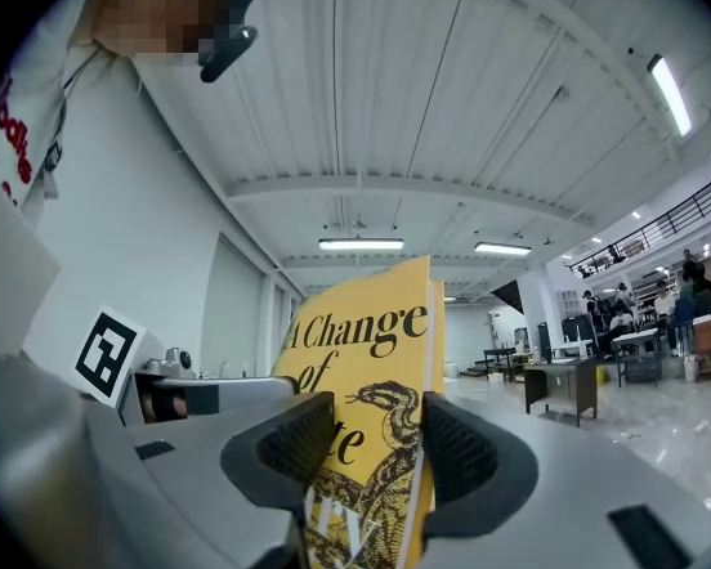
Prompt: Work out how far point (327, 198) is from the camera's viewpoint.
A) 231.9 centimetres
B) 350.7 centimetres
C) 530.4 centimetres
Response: A)

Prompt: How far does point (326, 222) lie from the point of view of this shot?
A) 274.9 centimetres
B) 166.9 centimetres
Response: A)

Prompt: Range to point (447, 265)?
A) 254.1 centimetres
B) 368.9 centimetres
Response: B)

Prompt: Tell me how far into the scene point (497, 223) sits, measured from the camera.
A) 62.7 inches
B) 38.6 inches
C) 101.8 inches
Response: C)

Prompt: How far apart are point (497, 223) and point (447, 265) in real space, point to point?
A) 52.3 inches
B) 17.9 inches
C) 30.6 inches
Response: A)

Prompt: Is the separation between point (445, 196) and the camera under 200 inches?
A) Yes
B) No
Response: A)

